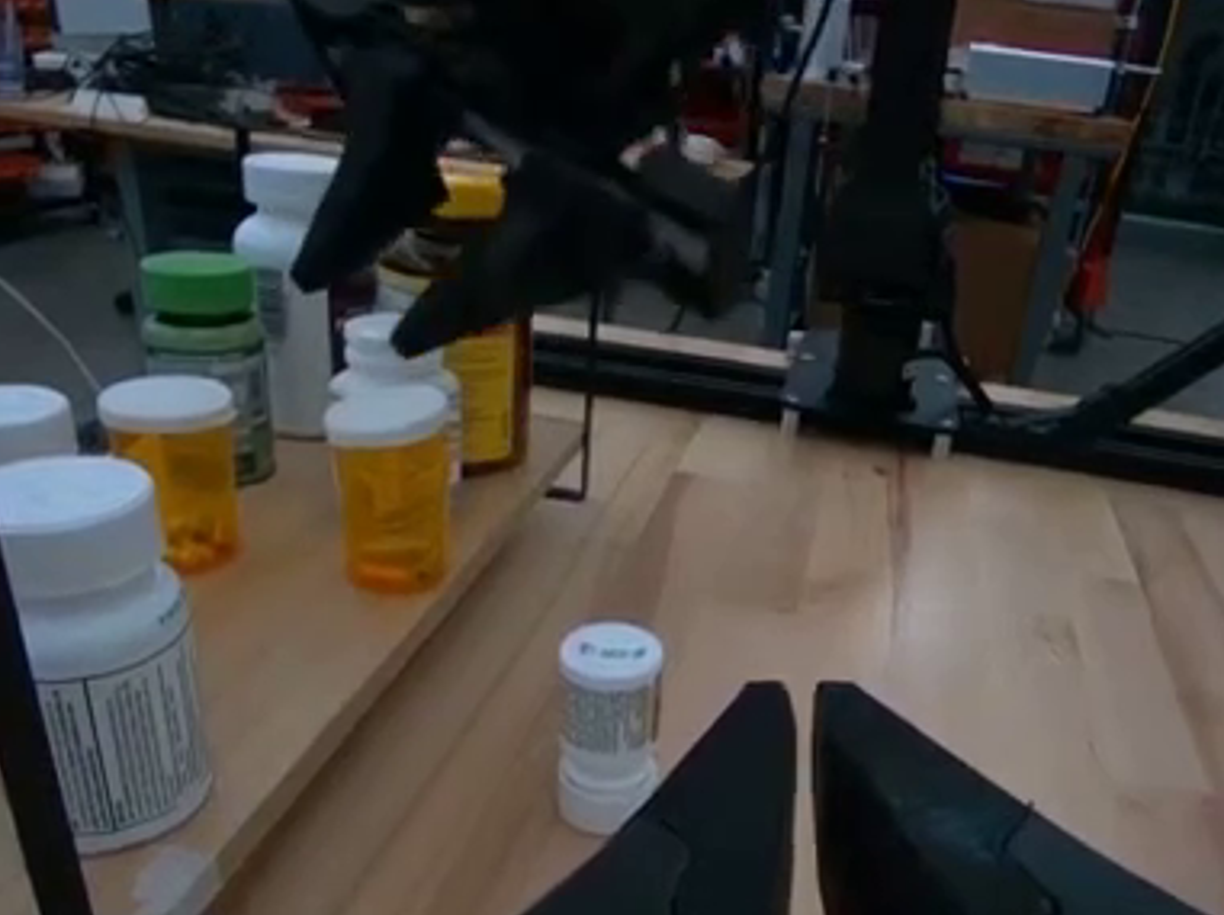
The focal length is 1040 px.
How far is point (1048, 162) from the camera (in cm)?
251.7
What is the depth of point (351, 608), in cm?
39.2
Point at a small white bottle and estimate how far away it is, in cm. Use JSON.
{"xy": [75, 502], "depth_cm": 24.4}
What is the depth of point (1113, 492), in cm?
70.3
